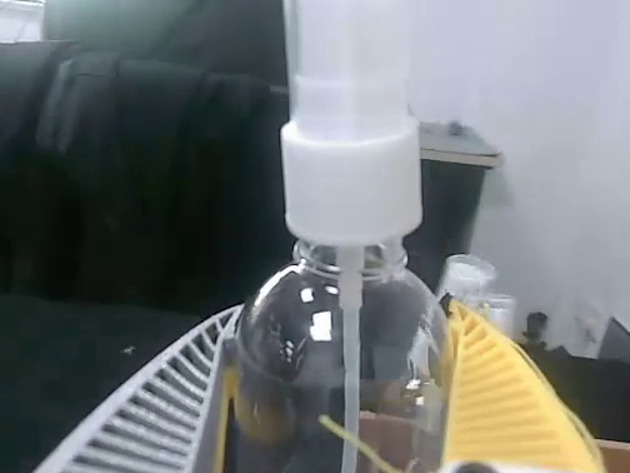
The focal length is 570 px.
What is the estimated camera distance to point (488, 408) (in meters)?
0.096

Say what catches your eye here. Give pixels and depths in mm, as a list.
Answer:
- black chair (129, 169): 524 mm
- capped bottle (340, 345): 101 mm
- plain white wall (590, 106): 1353 mm
- grey-topped cabinet (459, 149): 1410 mm

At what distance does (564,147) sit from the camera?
142.3 cm

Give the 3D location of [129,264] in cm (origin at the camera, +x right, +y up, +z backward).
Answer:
(-18.1, -2.7, -55.9)

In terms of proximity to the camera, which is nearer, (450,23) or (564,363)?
(564,363)

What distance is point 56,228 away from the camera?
0.545 meters

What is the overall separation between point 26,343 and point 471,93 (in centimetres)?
132.4

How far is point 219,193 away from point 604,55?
3.724 feet

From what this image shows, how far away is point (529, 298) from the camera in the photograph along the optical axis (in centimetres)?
160.4

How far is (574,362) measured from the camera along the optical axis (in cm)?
45.9

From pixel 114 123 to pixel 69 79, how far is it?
0.052 meters

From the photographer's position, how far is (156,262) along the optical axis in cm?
56.9

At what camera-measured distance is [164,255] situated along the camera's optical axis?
0.570 meters

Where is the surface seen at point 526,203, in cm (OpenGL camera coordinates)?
(57.0, 8.9, -151.9)

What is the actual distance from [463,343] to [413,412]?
0.69 inches

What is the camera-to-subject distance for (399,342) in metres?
0.103

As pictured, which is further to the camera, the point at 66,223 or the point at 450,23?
the point at 450,23

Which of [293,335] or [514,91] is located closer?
[293,335]
